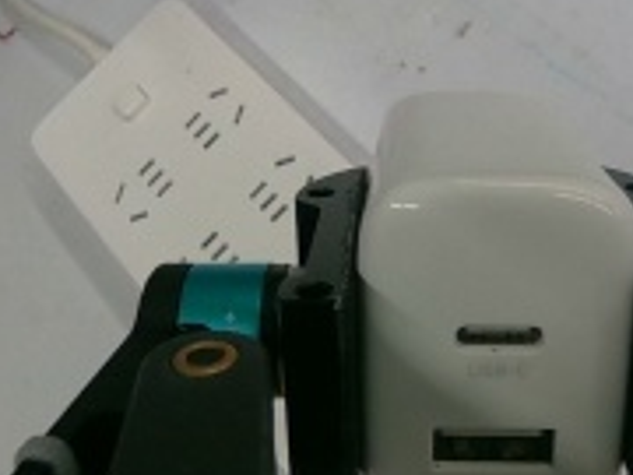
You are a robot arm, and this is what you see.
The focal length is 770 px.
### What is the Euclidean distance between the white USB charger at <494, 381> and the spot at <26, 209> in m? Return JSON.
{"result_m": 0.306}

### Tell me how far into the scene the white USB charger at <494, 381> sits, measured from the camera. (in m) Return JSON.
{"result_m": 0.082}

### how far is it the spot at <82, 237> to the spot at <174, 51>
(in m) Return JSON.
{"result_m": 0.090}

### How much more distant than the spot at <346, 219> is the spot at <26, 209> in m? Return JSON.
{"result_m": 0.258}

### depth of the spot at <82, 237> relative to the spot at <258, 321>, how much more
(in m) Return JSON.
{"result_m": 0.252}

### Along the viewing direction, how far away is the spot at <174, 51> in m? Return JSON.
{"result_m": 0.307}

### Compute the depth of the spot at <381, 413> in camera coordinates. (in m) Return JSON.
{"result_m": 0.086}

